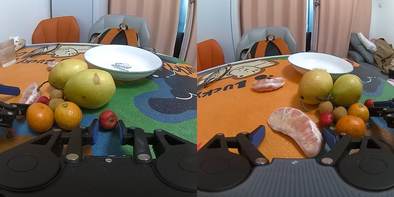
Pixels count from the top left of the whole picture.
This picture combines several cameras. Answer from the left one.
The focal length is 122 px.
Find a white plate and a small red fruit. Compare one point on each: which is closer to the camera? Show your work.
White plate: pixel (154, 61), depth ≈ 30.6 cm
Small red fruit: pixel (108, 119), depth ≈ 14.1 cm
Depths: 14.1 < 30.6
Answer: small red fruit
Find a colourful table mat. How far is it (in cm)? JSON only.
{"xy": [137, 99], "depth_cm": 22.1}
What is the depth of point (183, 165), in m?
0.043
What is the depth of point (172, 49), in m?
1.337
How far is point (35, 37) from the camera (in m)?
0.899
